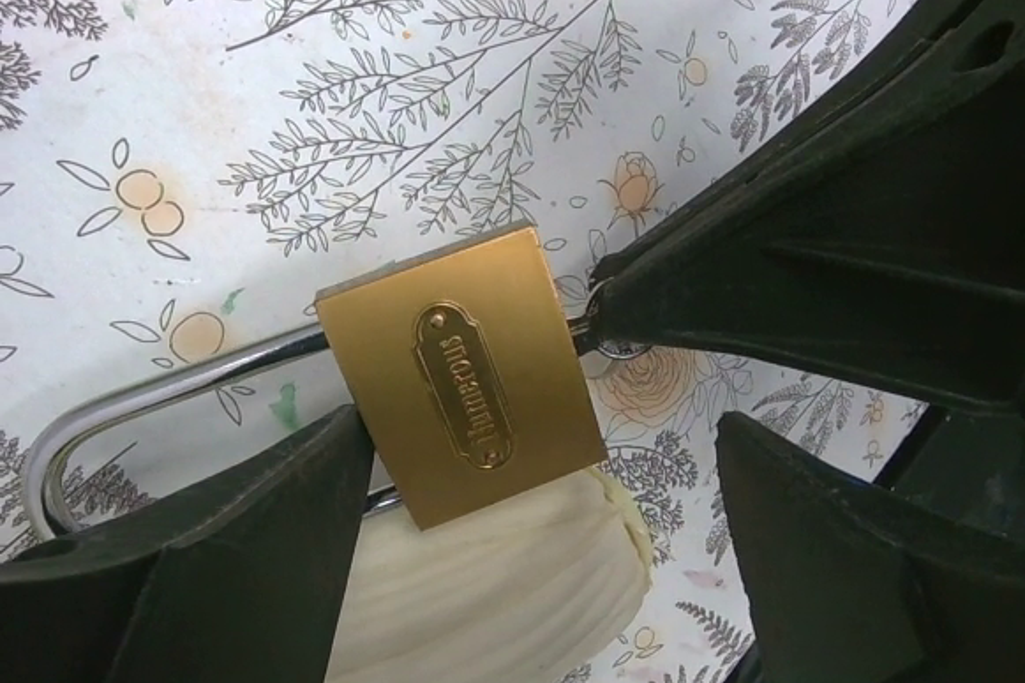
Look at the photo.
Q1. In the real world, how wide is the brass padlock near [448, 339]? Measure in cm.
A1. 4.5 cm

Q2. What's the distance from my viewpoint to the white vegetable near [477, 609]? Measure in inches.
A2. 6.0 in

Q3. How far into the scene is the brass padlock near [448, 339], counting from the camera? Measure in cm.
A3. 13.7 cm

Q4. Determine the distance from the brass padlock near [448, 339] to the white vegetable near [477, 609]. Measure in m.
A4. 0.062 m

